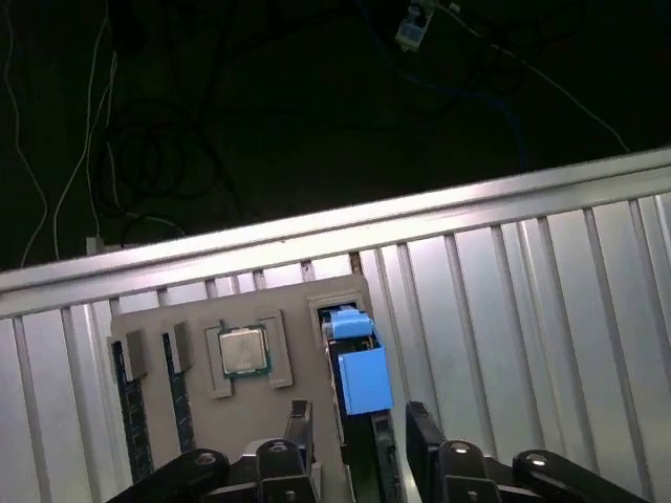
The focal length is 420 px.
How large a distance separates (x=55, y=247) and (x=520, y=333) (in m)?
1.27

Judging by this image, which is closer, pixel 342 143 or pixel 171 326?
pixel 171 326

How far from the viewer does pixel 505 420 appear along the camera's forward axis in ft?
1.11

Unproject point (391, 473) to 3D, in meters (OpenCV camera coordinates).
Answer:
(0.025, 0.096, 0.182)

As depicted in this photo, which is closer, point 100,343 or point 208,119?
point 100,343

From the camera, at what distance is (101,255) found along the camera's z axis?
33.8cm

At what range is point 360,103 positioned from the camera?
3.939ft

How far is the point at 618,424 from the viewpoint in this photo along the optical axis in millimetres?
338

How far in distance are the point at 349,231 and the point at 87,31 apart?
130.7 centimetres

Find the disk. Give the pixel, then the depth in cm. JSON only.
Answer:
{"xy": [366, 383], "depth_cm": 17.9}

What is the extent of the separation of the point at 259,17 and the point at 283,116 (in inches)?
12.01

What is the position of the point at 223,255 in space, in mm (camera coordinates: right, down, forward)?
(-92, -2, 341)

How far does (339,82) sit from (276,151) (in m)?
0.27

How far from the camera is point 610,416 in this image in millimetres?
339

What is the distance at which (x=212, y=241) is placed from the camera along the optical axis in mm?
340

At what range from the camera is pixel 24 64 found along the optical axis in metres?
1.21

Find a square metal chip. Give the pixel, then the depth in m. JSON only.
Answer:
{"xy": [242, 351], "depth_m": 0.316}

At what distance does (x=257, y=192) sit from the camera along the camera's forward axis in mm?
1185

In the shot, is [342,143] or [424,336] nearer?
[424,336]
